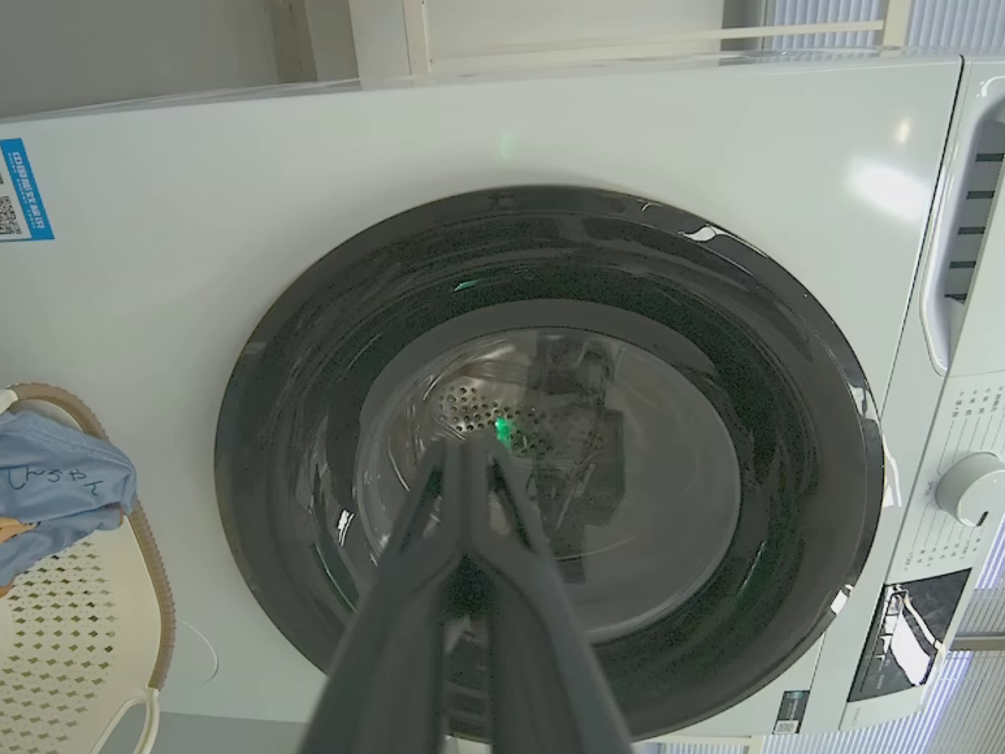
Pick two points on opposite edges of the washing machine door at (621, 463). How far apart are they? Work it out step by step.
Physical span ≈ 42.8 cm
Opposite edges: (228, 381), (864, 514)
Span in pixels = sqrt((864 - 228)^2 + (514 - 381)^2) = 650 px
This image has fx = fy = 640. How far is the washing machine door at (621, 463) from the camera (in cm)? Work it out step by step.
Depth = focal length * physical span / span in pixels = 640 * 42.8 / 650 = 42.1 cm
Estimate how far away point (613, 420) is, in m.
0.476
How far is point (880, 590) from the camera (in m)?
0.514
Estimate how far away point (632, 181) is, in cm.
36.6
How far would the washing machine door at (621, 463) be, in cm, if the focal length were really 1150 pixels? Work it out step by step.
Depth = focal length * physical span / span in pixels = 1150 * 42.8 / 650 = 75.7 cm
